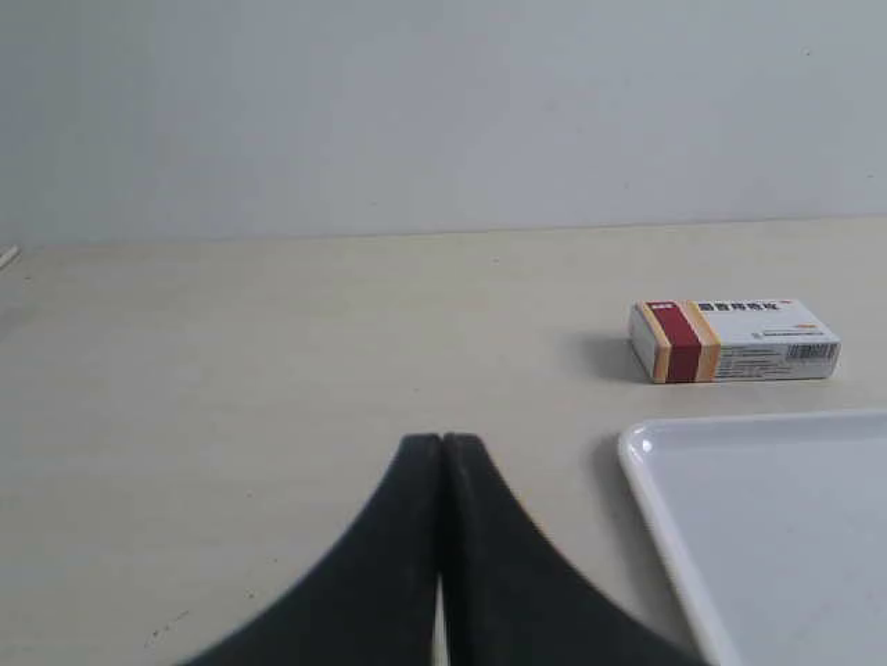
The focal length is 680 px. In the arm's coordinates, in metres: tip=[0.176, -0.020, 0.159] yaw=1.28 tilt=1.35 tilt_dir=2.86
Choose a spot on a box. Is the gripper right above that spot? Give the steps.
Box: pixel (735, 340)
Where the gripper would land: below the picture
Gap right in the picture ≈ 0.192 m
Gap up in the picture ≈ 0.296 m
Picture right, in the arm's axes = (cos(yaw), sin(yaw)) = (cos(1.28), sin(1.28)) = (0.287, 0.958)
Picture up, in the arm's axes = (-sin(yaw), cos(yaw)) = (-0.958, 0.287)
Move = gap right · picture right + gap up · picture up = 0.192 · (0.287, 0.958) + 0.296 · (-0.958, 0.287) = (-0.228, 0.269) m
New position = tip + move = (0.176, -0.020) + (-0.228, 0.269) = (-0.052, 0.249) m
Distance to move = √((-0.228)² + 0.269²) = 0.353 m
Lined up (within 0.02 m)? 0.353 ≥ 0.02, so no
